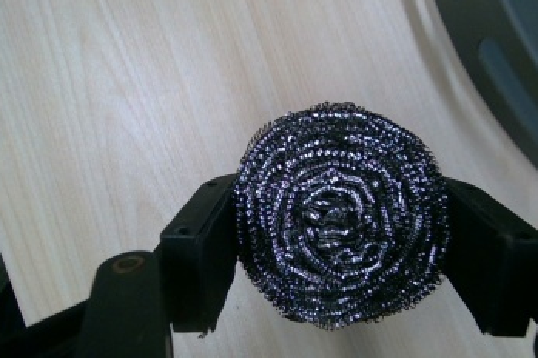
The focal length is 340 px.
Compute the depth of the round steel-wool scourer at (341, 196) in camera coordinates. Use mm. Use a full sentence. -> From the viewpoint of this photo, the round steel-wool scourer at (341, 196) is 80 millimeters away.
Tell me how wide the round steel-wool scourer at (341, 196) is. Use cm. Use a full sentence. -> Width-wise, the round steel-wool scourer at (341, 196) comes in at 5.3 centimeters.
